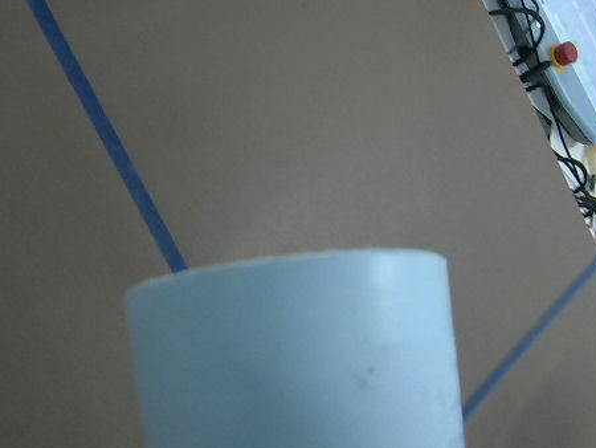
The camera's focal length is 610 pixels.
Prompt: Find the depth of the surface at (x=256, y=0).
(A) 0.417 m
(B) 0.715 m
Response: A

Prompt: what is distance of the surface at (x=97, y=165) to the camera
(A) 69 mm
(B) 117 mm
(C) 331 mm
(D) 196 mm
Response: C

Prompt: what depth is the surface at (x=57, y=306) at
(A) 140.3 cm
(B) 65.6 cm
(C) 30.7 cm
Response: C

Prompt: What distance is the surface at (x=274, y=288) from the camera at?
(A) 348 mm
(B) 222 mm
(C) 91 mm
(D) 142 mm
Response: C

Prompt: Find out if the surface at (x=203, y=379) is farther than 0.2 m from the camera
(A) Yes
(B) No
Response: B

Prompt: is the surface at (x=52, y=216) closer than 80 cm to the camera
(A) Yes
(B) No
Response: A

